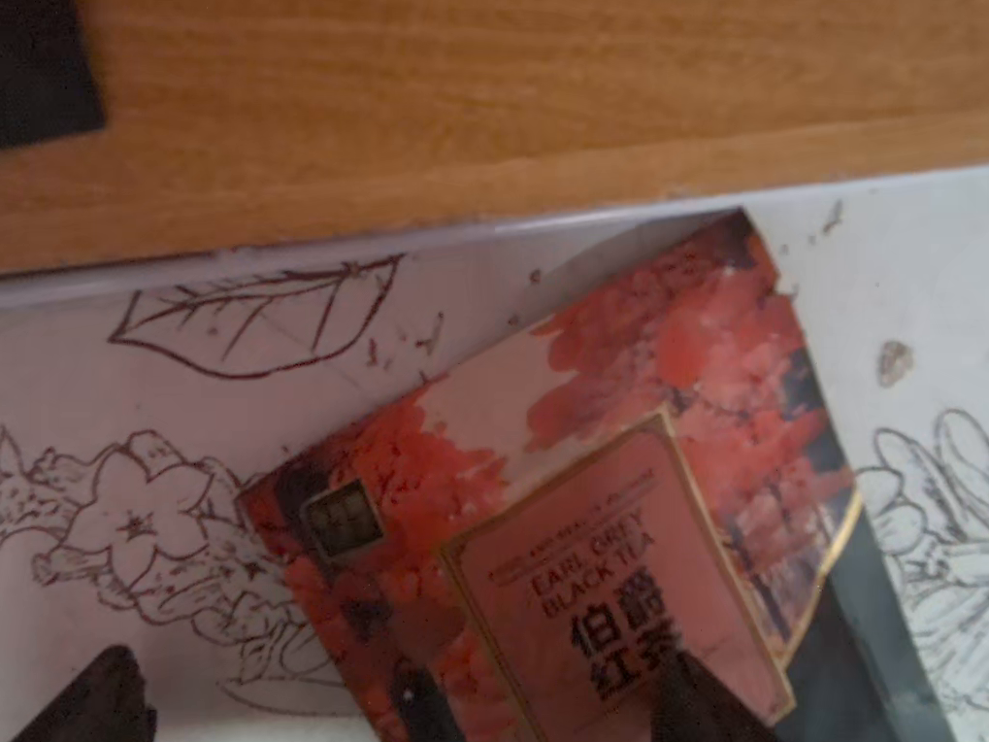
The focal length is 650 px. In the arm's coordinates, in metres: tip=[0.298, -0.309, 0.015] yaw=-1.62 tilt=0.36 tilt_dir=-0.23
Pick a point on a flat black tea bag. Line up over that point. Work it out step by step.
Flat black tea bag: at (611, 455)
Going straight down, the gripper lands at: (403, 686)
Gap right in the image ≈ 0.029 m
Gap up in the image ≈ 0.032 m
Image right, in the arm's axes = (cos(yaw), sin(yaw)) = (cos(-1.62), sin(-1.62)) = (-0.049, -0.999)
Image up, in the arm's axes = (-sin(yaw), cos(yaw)) = (0.999, -0.049)
Move = gap right · image right + gap up · image up = 0.029 · (-0.049, -0.999) + 0.032 · (0.999, -0.049) = (0.031, -0.031) m
Target = tip + move = (0.298, -0.309) + (0.031, -0.031) = (0.329, -0.340) m
Length of the move = √(0.031² + (-0.031)²) = 0.044 m
Lined up before the move (within 0.02 m)? 0.044 ≥ 0.02, so no
